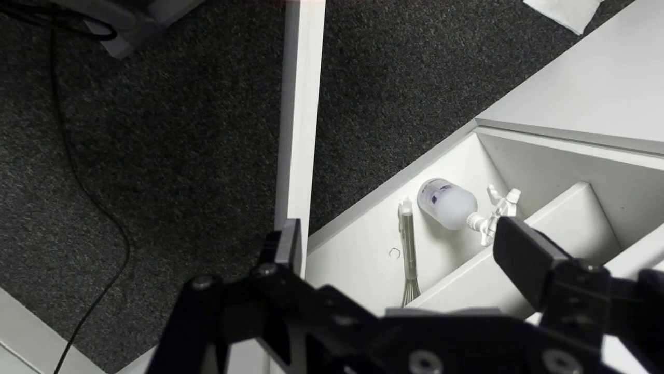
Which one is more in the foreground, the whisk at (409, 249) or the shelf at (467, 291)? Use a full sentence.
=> Of the whisk at (409, 249) and the shelf at (467, 291), the camera is closer to the shelf.
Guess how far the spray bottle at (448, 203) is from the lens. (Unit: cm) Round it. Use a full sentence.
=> The spray bottle at (448, 203) has a depth from the camera of 71 cm.
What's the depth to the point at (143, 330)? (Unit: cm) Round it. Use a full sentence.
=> Looking through the camera, the point at (143, 330) is about 100 cm away.
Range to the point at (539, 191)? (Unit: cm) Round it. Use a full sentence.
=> Along the camera's viewing axis, the point at (539, 191) is 72 cm out.
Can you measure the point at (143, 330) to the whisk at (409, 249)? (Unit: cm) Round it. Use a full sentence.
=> From the point at (143, 330) to the whisk at (409, 249) it is 77 cm.
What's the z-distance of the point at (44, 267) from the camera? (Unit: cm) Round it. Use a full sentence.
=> The camera is separated from the point at (44, 267) by 92 cm.
